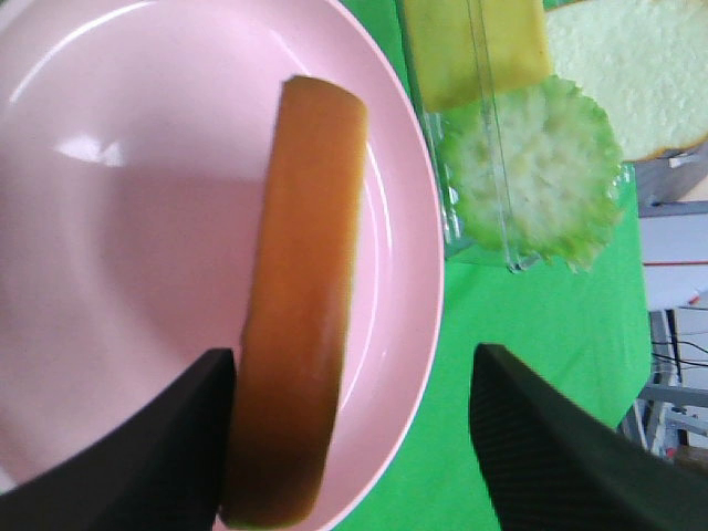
If I'm looking through this camera, how far away is the surface at (131, 341), in cm? Roughly is fine.

18 cm

If I'm looking through this camera, how far away is the surface at (568, 262), in cm? Roughly is fine.

29 cm

If I'm looking through this camera, how far away is the surface at (217, 405), in cm? Roughly is fine.

10 cm

If I'm looking through this camera, how far away is the surface at (48, 424), in cm? Roughly is fine.

15 cm

